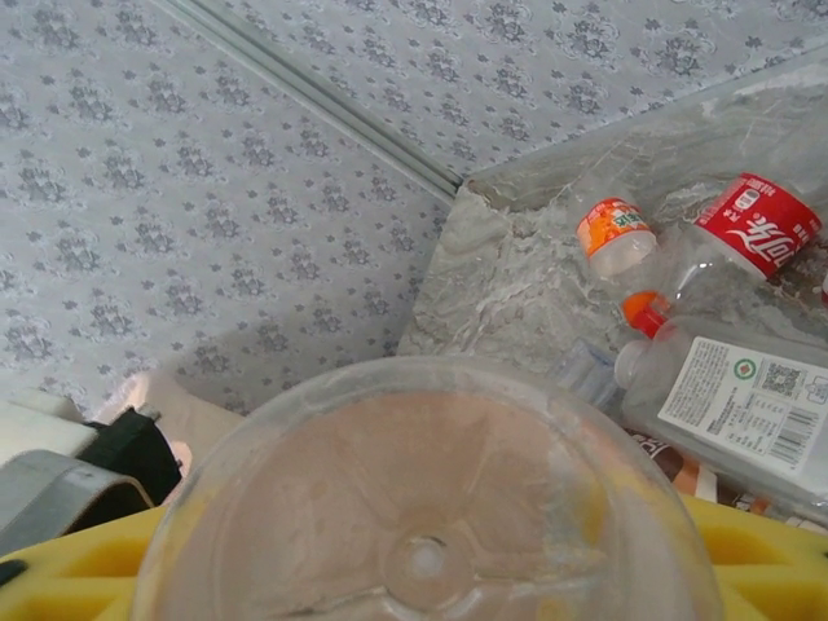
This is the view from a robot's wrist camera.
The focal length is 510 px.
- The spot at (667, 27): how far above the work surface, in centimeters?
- 7.0 cm
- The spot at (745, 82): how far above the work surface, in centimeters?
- 0.0 cm
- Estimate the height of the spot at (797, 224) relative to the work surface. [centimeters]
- 4.0 cm
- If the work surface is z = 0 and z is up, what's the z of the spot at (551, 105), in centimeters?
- 4.6 cm
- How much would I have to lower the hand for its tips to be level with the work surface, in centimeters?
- 29.9 cm
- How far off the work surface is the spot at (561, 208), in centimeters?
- 0.0 cm
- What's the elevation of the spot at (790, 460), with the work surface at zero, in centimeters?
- 5.1 cm
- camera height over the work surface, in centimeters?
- 35.9 cm
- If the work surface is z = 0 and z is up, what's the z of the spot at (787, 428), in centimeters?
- 5.0 cm
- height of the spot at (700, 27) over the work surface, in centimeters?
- 5.5 cm
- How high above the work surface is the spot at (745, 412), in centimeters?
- 5.0 cm
